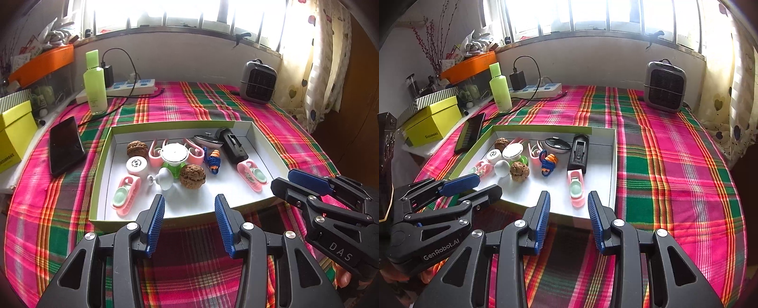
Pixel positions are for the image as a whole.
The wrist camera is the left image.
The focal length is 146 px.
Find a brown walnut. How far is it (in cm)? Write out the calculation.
Pixel: (192, 176)
Edges: (179, 176), (205, 176)
Size in pixels = 205 - 179 = 26 px
Real size ≈ 3.1 cm
Distance from the camera = focal length × real size / size in pixels = 146 × 3.1 / 26 = 17.4 cm
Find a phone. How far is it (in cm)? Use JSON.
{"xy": [64, 144], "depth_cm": 19.4}
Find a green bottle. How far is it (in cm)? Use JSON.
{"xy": [94, 85], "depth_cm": 23.7}
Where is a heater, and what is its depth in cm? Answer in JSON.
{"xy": [258, 81], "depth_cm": 36.2}
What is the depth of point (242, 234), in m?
0.073
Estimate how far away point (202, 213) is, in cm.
12.3
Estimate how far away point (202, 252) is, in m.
0.128
